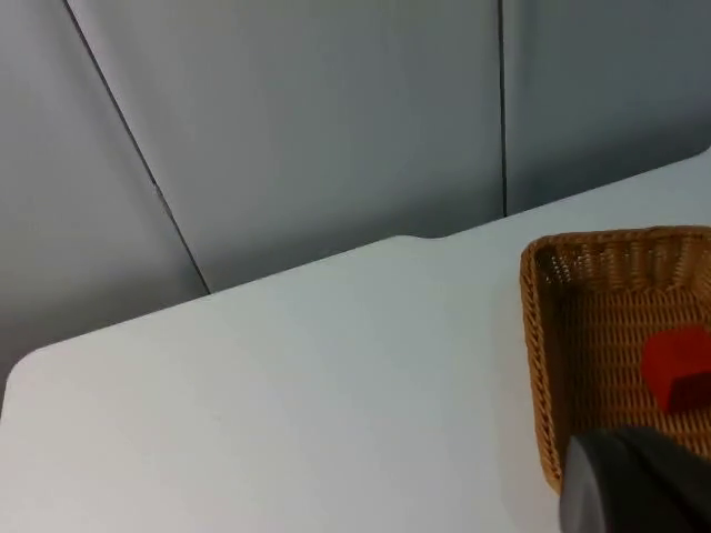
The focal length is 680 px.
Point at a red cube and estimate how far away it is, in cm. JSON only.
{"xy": [678, 354], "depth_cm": 56.4}
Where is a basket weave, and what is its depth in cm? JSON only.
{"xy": [601, 291], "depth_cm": 68.2}
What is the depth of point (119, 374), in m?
0.738
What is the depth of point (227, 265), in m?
0.828
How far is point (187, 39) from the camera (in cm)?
63.4
